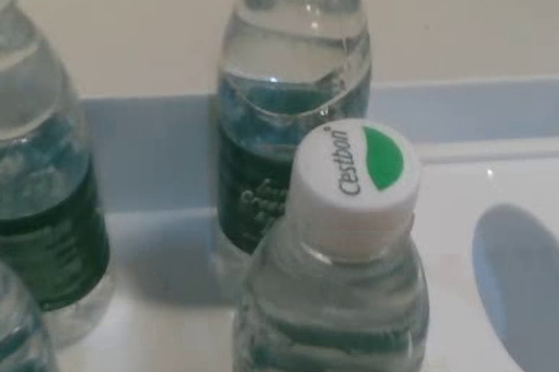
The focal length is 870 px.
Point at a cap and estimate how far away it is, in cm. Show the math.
Location: (351, 199)
Endpoints: (339, 258), (367, 121)
Span in the image = √((367 - 339)² + (258 - 121)²) = 140 px
Physical span ≈ 3.6 cm
Depth = focal length × physical span / span in the image = 870 × 3.6 / 140 = 22.4 cm
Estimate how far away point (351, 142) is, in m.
0.218
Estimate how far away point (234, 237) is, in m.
0.389
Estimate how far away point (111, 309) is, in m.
0.412
